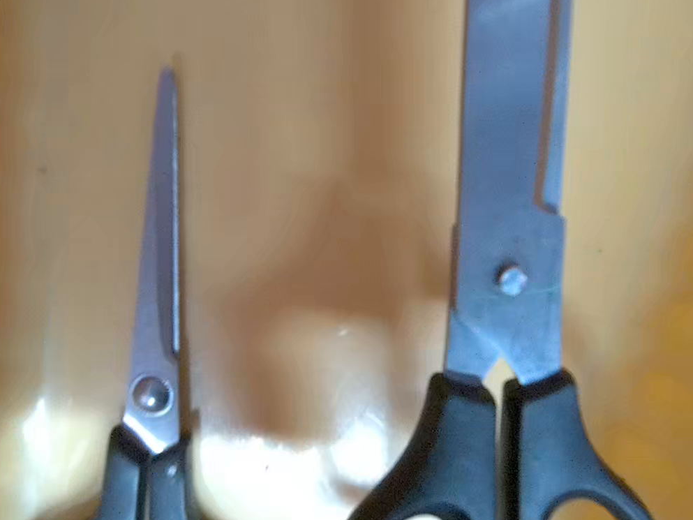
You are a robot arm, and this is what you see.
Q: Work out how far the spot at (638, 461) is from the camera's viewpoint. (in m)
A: about 0.107 m
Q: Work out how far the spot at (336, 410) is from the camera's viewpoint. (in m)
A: about 0.114 m
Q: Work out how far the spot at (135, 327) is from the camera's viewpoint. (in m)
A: about 0.104 m
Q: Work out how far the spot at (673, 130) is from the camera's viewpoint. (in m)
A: about 0.108 m
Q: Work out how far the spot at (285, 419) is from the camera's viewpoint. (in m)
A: about 0.114 m
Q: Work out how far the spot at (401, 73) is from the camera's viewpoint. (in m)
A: about 0.102 m
